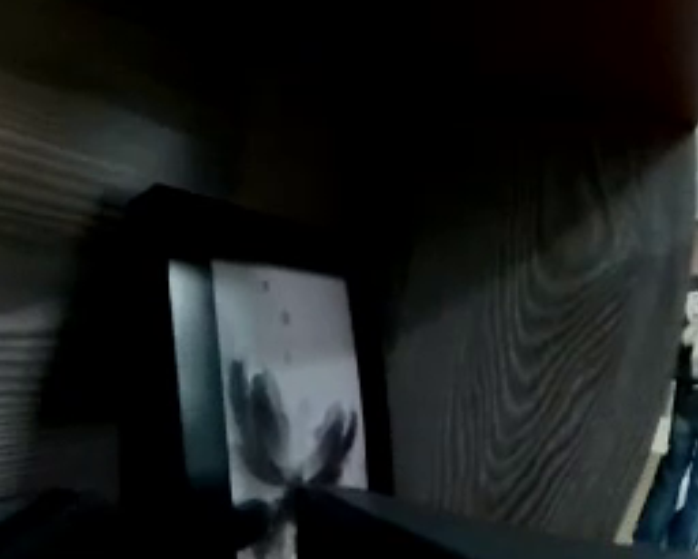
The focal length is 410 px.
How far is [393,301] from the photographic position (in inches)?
7.31

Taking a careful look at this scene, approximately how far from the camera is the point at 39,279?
70 millimetres

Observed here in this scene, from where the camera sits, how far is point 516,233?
0.170 metres

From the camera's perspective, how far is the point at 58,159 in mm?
72

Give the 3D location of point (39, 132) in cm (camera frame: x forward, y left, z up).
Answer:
(6.8, 6.2, 3.3)

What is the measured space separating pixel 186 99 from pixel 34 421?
0.095 meters

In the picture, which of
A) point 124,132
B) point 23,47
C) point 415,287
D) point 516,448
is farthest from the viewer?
point 415,287

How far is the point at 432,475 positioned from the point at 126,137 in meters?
0.165

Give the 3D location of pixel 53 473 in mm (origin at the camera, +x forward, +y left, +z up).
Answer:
(72, 65, -46)

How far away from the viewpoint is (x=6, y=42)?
5.9cm

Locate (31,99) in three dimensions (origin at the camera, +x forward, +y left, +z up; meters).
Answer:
(0.065, 0.063, 0.040)

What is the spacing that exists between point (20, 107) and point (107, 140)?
2.3cm

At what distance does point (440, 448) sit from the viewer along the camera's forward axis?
16.6 centimetres

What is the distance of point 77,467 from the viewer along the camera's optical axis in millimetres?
80

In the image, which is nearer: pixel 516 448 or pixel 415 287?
pixel 516 448

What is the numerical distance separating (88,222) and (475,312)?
0.144 meters

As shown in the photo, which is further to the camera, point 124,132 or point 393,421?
point 393,421

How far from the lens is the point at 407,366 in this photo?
178mm

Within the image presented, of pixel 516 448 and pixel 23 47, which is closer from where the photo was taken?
pixel 23 47

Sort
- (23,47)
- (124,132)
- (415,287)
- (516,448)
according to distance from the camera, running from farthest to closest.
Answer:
(415,287) → (516,448) → (124,132) → (23,47)

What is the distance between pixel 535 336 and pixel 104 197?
155 mm

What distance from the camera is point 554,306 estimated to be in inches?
6.35

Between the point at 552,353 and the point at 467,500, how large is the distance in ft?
0.212
